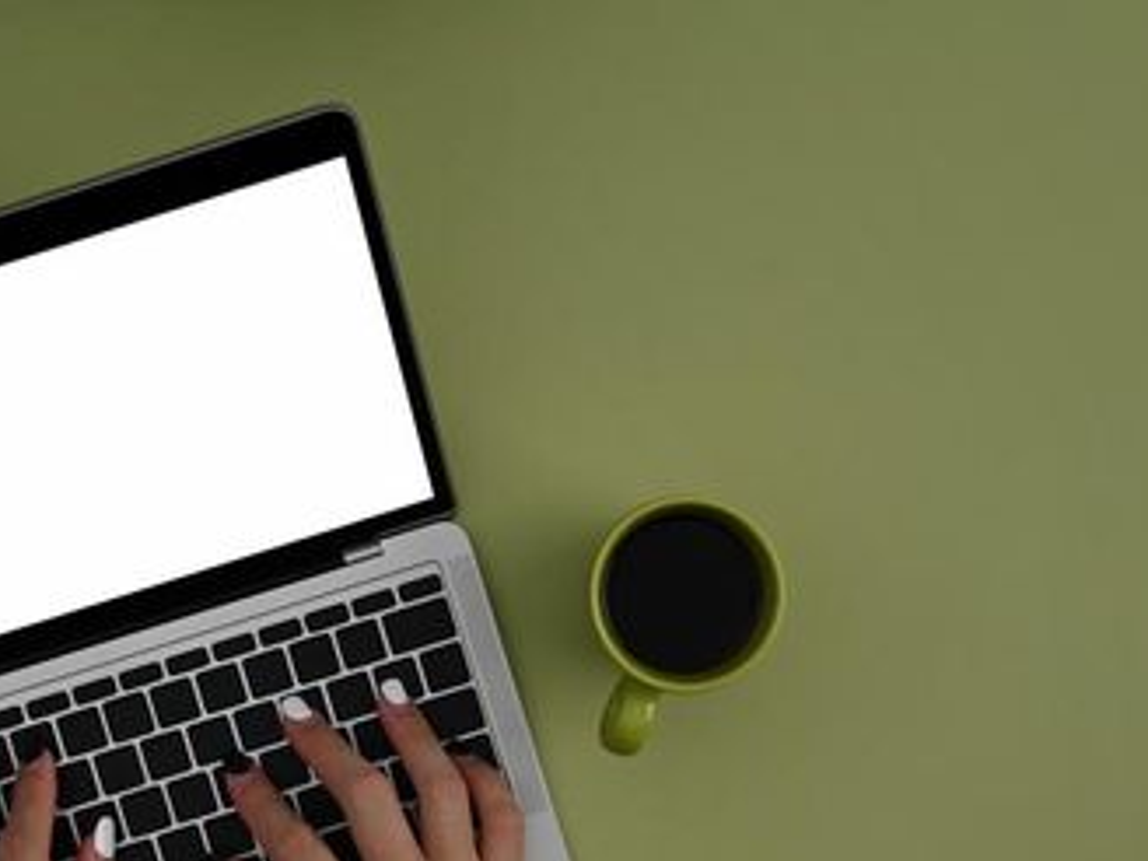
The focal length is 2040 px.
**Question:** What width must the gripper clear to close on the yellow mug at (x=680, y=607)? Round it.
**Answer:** About 3 in

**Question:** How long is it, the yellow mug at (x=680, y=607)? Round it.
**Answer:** About 4 in

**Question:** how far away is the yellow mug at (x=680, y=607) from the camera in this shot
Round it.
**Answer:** About 30 in

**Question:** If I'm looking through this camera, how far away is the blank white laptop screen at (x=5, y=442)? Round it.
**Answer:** About 29 in

